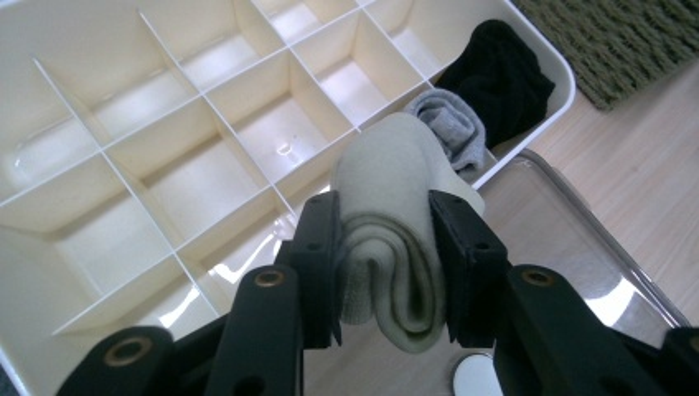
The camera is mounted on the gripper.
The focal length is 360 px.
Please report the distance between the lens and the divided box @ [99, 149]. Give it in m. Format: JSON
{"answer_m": 0.175}

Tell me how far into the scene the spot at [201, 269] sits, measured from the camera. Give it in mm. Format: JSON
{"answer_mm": 201}

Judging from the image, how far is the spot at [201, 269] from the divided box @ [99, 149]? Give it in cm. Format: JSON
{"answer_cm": 8.0}

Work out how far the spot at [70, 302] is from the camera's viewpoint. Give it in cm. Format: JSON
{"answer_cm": 17.4}

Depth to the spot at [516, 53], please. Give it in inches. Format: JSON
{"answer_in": 8.2}

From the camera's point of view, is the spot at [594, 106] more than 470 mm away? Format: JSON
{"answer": false}

